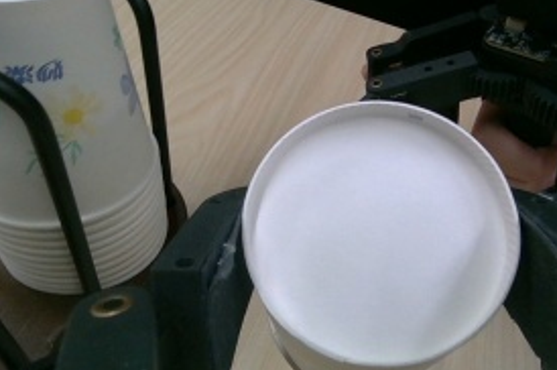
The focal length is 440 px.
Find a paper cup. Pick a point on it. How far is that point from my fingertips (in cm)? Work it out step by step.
Where the fingertips would meet: pixel (369, 220), depth ≈ 11.4 cm
Paper cup: pixel (381, 232), depth ≈ 8.5 cm
Forward = object depth − fingertip depth = 8.5 − 11.4 = -2.9 cm
Right of the fingertips ≈ 0.0 cm
Down from the fingertips ≈ 0.1 cm
Total distance = √(forward² + right² + down²) = √((-2.9)² + 0.0² + 0.1²) = 2.9 cm
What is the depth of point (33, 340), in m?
0.180
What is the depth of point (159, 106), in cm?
19.4
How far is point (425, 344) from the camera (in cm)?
7.8
